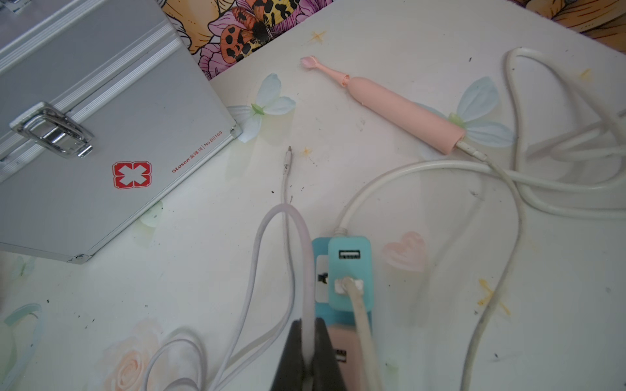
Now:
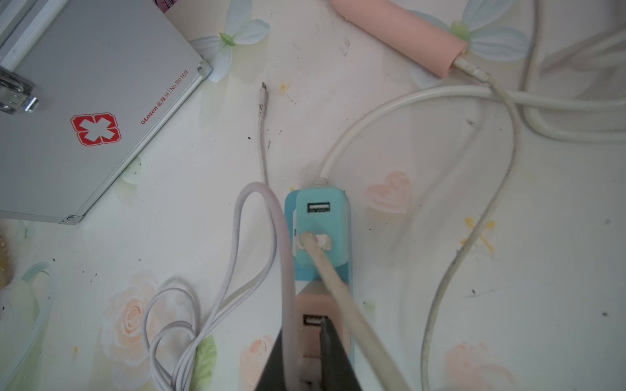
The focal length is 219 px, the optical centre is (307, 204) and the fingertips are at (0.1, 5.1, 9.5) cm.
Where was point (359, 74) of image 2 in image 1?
[373, 146]
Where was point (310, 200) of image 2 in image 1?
[341, 247]
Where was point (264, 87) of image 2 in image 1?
[289, 150]
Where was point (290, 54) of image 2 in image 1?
[313, 126]
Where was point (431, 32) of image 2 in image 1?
[436, 119]
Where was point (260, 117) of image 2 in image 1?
[284, 174]
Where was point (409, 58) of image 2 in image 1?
[417, 137]
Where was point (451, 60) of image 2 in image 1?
[455, 142]
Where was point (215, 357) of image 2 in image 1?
out of view
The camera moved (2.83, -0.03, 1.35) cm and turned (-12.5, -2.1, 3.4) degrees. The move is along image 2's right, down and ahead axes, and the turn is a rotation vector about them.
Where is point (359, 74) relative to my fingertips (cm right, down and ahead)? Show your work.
Same point in image 1: (373, 146)
Lens distortion: small
Without the rotation = (373, 146) rotated by (12.5, 2.1, -3.4) degrees = (383, 85)
Shift in x = 383 - 359 = 24 px
Pixels from centre = 383 - 307 = 76 px
Depth = (focal length · move right - pixels from centre · move ahead) / shift = (219 · 2.83 - 76 · 1.35) / 24 = (619.77 - 102.6) / 24 = 517.17 / 24 = 21.5 cm
Right of the camera ≈ 5.1 cm
Down from the camera ≈ -11.9 cm
From the fingertips = (right, down, depth) - fingertips = (5.1, -11.9, 21.5) - (0.1, 5.1, 9.5) = (5.0, -17.0, 12.0) cm
If I closed now, would that point be between the fingertips? no
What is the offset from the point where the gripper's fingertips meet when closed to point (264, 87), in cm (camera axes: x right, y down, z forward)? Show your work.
Same point in image 1: (289, 150)
Lens distortion: small
Without the rotation = (289, 150) rotated by (12.5, 2.1, -3.4) degrees = (291, 97)
Shift in x = 291 - 264 = 27 px
Pixels from centre = 291 - 307 = -16 px
Depth = (focal length · move right - pixels from centre · move ahead) / shift = (219 · 2.83 - (-16) · 1.35) / 27 = (619.77 - (-21.6)) / 27 = 641.37 / 27 = 23.8 cm
Right of the camera ≈ -4.7 cm
Down from the camera ≈ -11.9 cm
From the fingertips = (right, down, depth) - fingertips = (-4.7, -11.9, 23.8) - (0.1, 5.1, 9.5) = (-4.8, -17.0, 14.3) cm
If I closed now, would that point be between the fingertips? no
